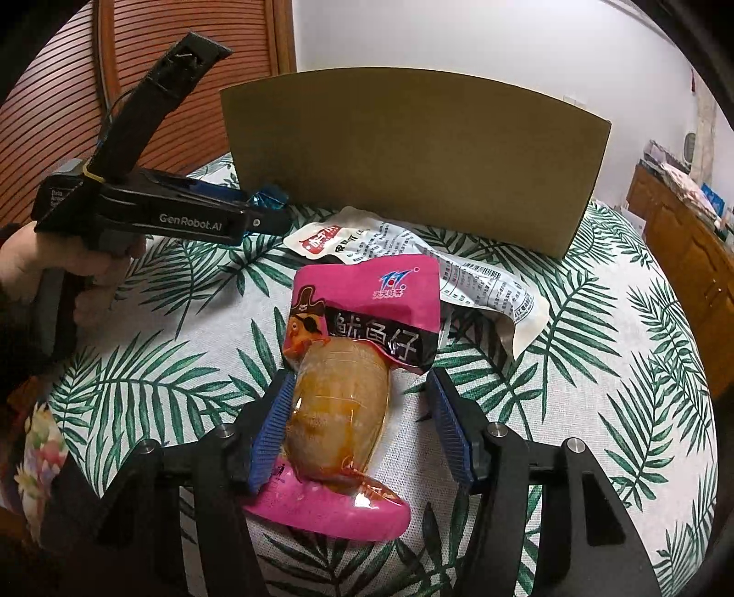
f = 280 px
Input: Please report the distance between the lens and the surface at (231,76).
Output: Roughly 665 millimetres.
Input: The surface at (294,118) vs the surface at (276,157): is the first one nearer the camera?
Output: Yes.
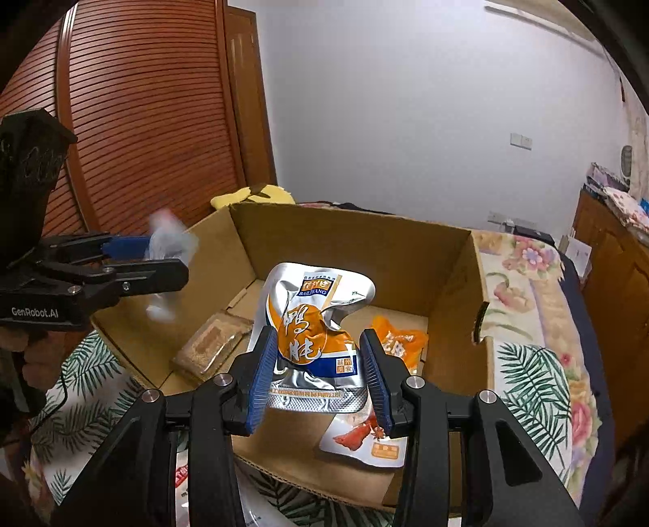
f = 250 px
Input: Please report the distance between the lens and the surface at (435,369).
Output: Roughly 194 millimetres.
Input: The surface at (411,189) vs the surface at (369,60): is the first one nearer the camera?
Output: No.
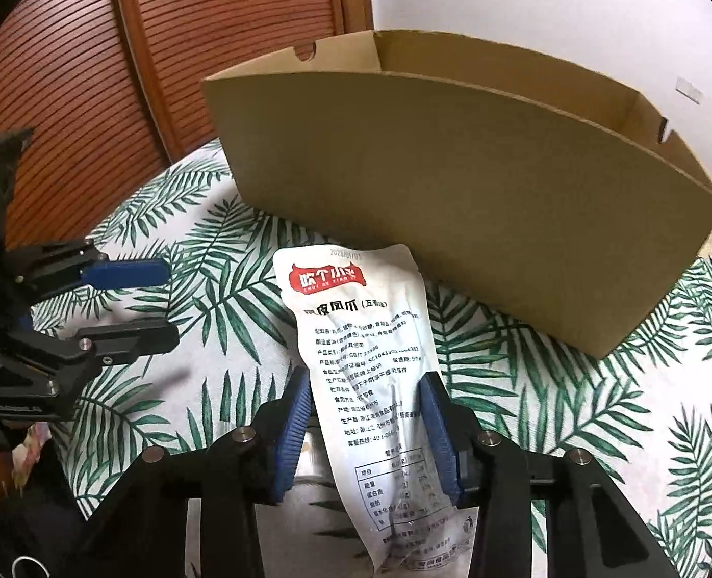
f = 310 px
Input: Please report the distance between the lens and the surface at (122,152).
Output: Roughly 566 millimetres.
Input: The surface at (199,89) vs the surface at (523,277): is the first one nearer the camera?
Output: No.
